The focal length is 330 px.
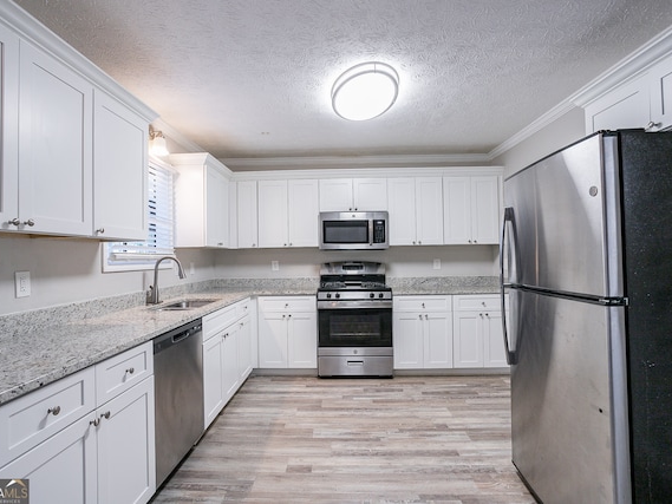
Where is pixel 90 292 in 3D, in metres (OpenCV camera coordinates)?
(-1.53, 0.25, 2.02)

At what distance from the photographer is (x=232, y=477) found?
1867 mm

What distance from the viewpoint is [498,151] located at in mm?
3829

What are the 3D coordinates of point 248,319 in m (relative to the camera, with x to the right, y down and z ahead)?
(-0.90, 0.69, 3.35)

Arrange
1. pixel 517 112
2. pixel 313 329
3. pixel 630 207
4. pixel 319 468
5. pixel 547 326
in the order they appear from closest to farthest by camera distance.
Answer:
1. pixel 630 207
2. pixel 547 326
3. pixel 319 468
4. pixel 517 112
5. pixel 313 329

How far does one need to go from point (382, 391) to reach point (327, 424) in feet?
2.63

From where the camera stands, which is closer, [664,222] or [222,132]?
[664,222]

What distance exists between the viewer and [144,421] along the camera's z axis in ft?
5.03

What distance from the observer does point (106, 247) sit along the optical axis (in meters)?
2.18

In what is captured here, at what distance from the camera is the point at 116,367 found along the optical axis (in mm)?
1332

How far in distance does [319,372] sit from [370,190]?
6.77 feet

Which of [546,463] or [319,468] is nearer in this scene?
[546,463]

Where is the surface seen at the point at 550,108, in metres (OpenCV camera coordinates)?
(1.80, -1.21, 2.79)

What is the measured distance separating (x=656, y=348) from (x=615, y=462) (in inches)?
17.1

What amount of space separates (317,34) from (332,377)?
119 inches

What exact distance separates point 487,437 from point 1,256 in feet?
9.79

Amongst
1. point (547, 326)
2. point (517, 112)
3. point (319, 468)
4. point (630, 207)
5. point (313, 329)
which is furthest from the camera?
point (313, 329)

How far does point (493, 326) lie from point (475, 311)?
0.80ft

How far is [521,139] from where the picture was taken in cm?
339

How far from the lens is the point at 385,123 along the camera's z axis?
299cm

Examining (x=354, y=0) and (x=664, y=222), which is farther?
(x=354, y=0)

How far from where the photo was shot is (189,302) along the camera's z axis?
283 cm

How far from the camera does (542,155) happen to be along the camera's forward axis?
10.2 ft
